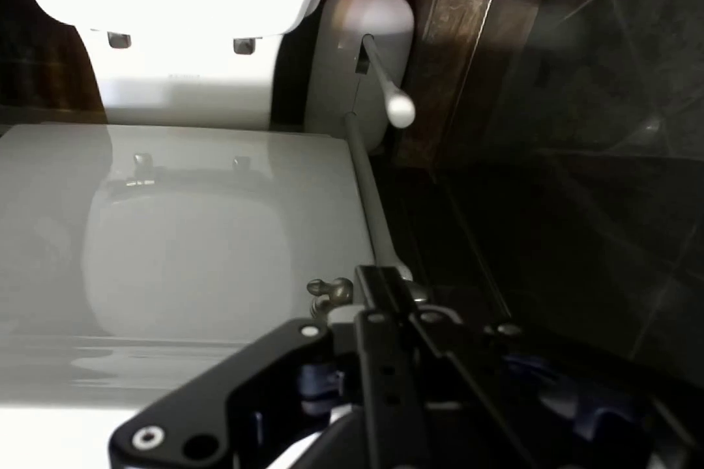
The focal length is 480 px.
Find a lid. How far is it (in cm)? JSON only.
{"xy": [184, 18], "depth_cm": 47.8}
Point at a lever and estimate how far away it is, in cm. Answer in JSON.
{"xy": [396, 98], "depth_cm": 53.7}
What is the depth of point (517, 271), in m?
0.655
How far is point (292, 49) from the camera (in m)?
0.805
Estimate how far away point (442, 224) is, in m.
0.731
